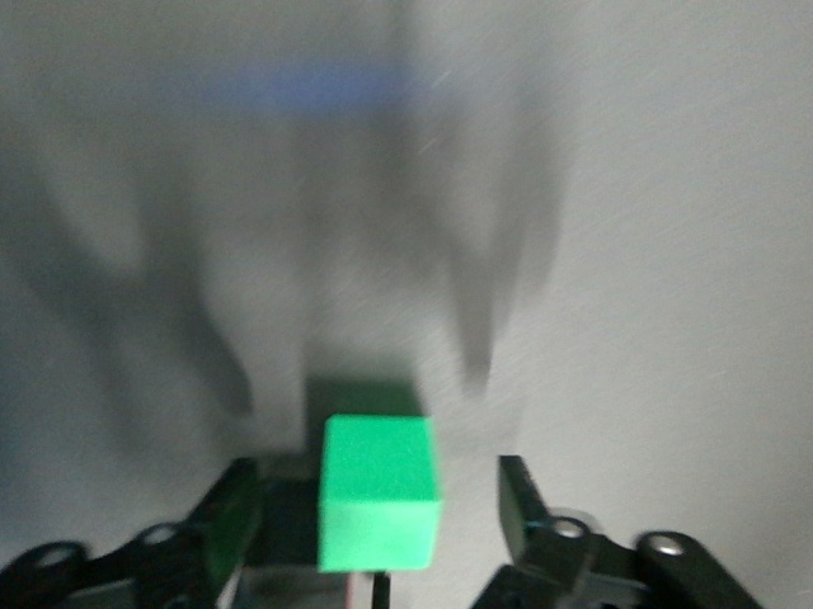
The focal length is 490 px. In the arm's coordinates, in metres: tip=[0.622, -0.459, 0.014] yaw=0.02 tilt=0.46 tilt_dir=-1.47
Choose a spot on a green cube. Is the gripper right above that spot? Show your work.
Green cube: at (379, 494)
Going straight down, the gripper lands at: (379, 495)
Offset right in the image ≈ 0.000 m
Offset up in the image ≈ 0.024 m
Image right, in the arm's axes = (cos(yaw), sin(yaw)) = (cos(0.02), sin(0.02)) = (1.000, 0.020)
Image up, in the arm's axes = (-sin(yaw), cos(yaw)) = (-0.020, 1.000)
Move = offset right × image right + offset up × image up = 0.000 × (1.000, 0.020) + 0.024 × (-0.020, 1.000) = (0.000, 0.024) m
Target = tip + move = (0.622, -0.459) + (0.000, 0.024) = (0.622, -0.435) m
Length of the move = √(0.000² + 0.024²) = 0.024 m
Lined up (within 0.02 m)? 0.024 ≥ 0.02, so no
